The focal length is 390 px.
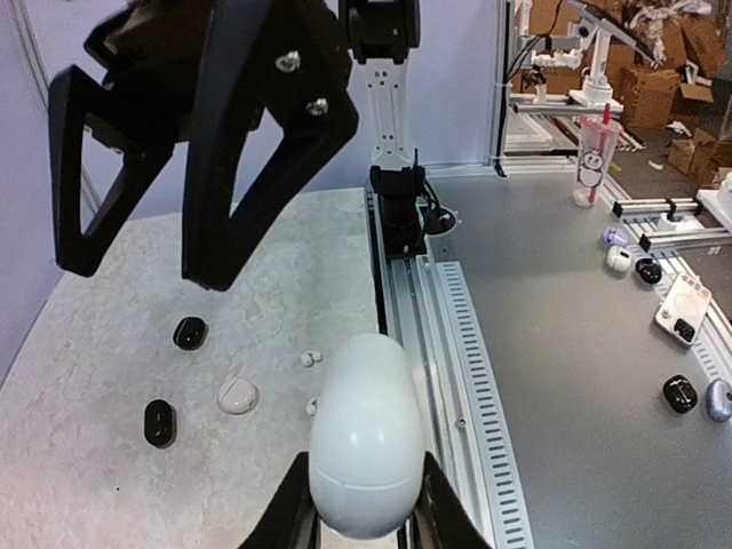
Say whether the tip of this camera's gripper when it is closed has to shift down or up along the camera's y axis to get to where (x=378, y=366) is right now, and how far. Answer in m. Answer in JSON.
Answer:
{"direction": "up", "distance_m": 0.030}

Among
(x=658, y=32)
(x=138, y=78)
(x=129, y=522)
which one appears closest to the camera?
(x=138, y=78)

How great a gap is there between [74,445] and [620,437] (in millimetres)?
727

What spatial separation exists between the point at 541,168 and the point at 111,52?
35.35 inches

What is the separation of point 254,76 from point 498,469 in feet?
1.411

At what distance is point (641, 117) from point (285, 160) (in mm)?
4099

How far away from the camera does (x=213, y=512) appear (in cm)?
35.7

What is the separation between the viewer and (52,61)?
60.8cm

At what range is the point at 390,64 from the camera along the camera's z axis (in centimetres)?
43.0

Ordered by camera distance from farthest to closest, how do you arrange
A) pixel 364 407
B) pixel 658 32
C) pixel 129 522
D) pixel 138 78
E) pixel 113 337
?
pixel 658 32 > pixel 113 337 > pixel 129 522 > pixel 138 78 > pixel 364 407

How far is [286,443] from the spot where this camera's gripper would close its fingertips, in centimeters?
37.3

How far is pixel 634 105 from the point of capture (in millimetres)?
2825

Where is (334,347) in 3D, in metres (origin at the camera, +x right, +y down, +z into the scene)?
(-0.039, 0.106, 0.523)

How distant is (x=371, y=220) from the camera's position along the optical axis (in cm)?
73.5

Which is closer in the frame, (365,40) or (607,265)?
(365,40)

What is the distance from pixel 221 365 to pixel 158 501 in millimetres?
210

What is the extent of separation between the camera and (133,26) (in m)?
0.104

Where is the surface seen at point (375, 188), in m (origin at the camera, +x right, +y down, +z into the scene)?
(0.020, -0.130, 0.617)

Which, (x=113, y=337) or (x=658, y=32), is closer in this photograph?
(x=113, y=337)

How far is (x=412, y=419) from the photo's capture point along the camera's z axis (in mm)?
75

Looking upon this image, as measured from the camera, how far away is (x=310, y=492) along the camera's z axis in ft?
0.253

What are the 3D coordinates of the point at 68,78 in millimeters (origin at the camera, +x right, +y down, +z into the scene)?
(-110, -71, 104)

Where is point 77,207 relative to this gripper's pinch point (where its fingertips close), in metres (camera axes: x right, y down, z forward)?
(-0.104, -0.075, 0.021)

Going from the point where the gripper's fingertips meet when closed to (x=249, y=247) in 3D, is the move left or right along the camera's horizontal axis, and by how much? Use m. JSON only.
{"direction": "left", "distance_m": 0.032}

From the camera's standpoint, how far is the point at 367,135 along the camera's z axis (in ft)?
2.673

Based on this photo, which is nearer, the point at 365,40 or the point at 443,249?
the point at 365,40

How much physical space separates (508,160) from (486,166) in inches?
2.79
